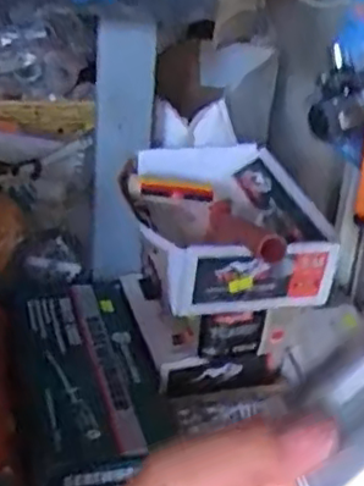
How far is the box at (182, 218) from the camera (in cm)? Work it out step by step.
Opposite edges: (138, 227), (333, 228)
Actual size ~ 20.7 cm
Size in the image = sqrt((333 - 138)**2 + (228 - 227)**2) = 195 px
Focal length ~ 750 px
Distance from the camera = focal length * actual size / size in the image = 750 * 20.7 / 195 = 79.6 cm
